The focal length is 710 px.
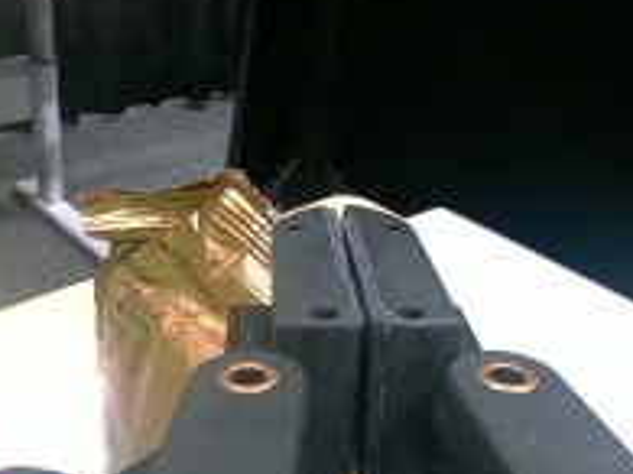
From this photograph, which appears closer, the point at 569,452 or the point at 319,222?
the point at 569,452

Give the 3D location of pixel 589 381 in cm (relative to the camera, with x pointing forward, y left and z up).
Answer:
(39.7, -15.3, -8.2)

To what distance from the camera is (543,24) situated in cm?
112.5

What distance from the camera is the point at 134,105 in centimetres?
239.7

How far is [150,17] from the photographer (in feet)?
7.437

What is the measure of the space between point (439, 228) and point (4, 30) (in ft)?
5.525

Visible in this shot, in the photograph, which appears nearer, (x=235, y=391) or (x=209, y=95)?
(x=235, y=391)

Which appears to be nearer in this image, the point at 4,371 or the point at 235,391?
the point at 235,391

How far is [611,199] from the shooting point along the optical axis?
1.079 m

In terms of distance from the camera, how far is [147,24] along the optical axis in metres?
2.266

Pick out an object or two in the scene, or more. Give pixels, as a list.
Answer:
- crinkled gold foil packet (170, 280)

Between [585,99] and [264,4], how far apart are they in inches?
23.74

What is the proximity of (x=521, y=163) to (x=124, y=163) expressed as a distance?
1328mm

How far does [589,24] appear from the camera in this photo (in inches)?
42.29

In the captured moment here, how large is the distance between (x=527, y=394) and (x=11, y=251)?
1686mm

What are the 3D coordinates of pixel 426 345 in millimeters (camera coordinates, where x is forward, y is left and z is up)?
(86, -13, -13)

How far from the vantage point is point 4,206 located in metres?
1.781

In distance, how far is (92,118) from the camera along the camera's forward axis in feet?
7.912
